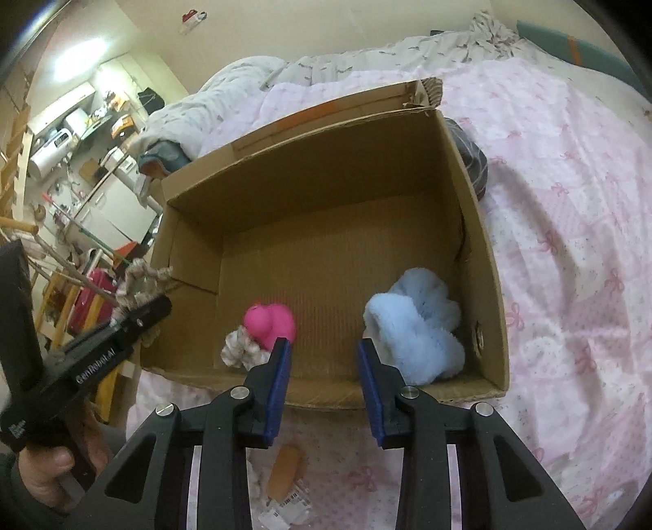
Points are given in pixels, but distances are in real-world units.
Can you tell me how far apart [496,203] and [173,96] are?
12.674 ft

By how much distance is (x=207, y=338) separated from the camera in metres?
0.273

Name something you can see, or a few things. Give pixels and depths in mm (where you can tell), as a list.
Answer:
- light blue plush [420,326]: 131 mm
- open cardboard box [326,192]: 239 mm
- dark grey cloth [471,163]: 200 mm
- pink rubber duck [271,322]: 225 mm
- clear wrapper [285,481]
- small patterned cloth [238,349]: 222 mm

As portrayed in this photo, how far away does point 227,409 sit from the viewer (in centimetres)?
6.8

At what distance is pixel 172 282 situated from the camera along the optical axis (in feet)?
0.778

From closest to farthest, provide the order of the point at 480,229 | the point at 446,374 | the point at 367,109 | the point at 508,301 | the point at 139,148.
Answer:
the point at 480,229, the point at 446,374, the point at 508,301, the point at 367,109, the point at 139,148

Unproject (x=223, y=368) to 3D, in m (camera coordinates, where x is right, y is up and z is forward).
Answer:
(-0.116, -0.100, 0.263)

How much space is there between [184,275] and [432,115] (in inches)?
11.26

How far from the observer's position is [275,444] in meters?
0.187

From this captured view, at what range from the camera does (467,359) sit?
0.512 feet

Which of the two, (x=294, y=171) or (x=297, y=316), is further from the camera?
(x=297, y=316)

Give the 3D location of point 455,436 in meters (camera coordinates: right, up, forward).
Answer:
(0.042, -0.049, 0.061)

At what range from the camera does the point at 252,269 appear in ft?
0.945

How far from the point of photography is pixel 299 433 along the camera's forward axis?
18.4cm

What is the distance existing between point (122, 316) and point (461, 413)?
0.222m

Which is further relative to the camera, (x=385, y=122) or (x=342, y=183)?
(x=342, y=183)

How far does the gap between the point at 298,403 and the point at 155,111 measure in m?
3.582

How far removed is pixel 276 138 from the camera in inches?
13.18
